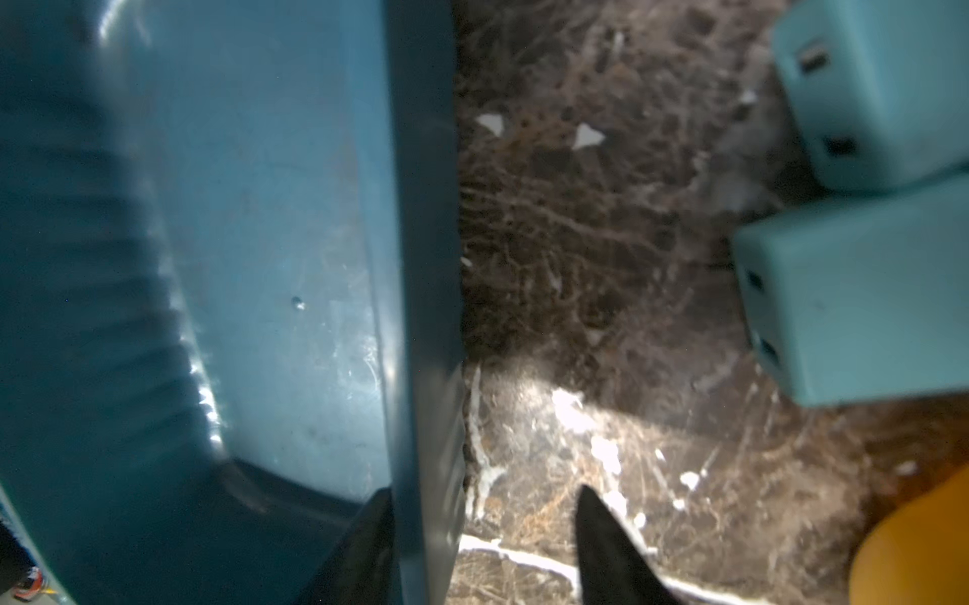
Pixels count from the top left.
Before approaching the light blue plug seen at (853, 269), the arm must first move 3.0 inches right and 2.5 inches up.
